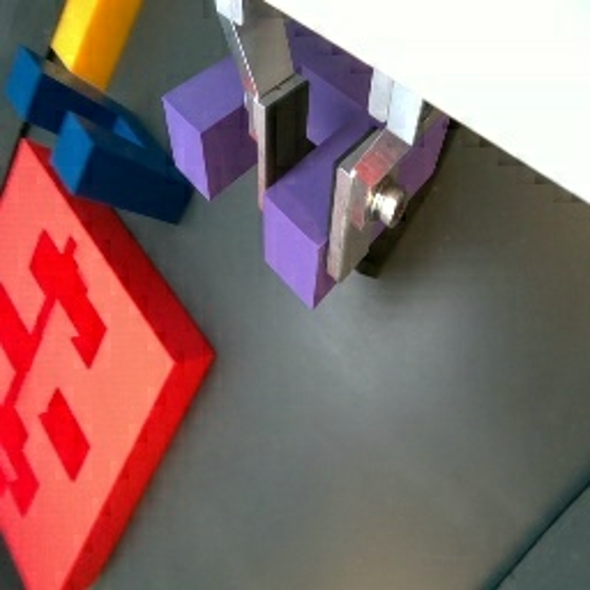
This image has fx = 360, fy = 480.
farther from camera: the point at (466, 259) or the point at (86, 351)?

the point at (86, 351)

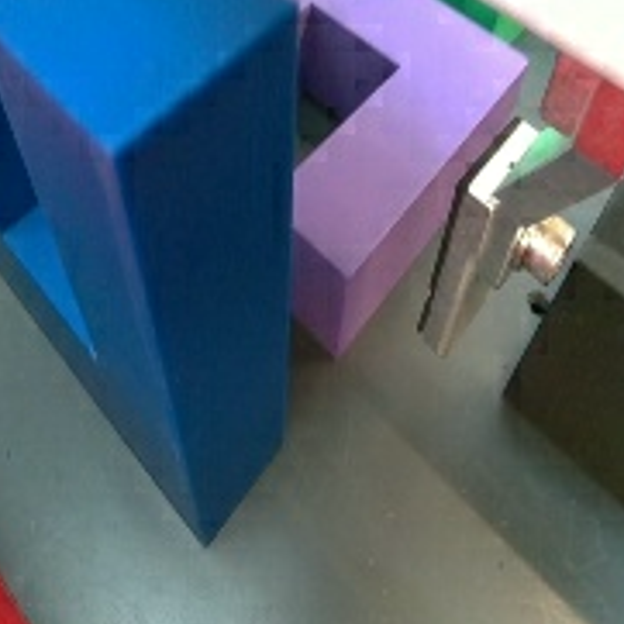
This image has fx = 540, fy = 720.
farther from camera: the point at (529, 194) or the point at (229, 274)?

the point at (529, 194)

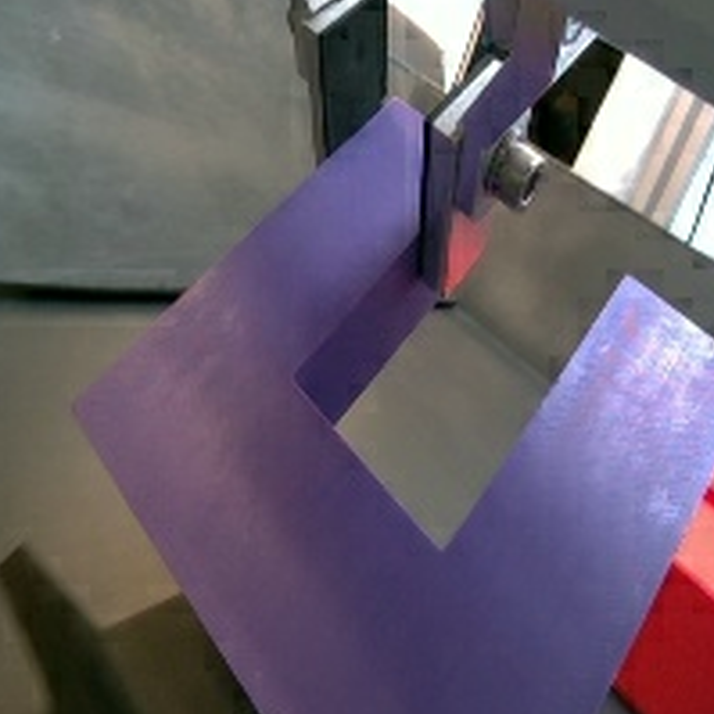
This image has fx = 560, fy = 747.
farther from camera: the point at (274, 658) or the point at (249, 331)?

the point at (249, 331)

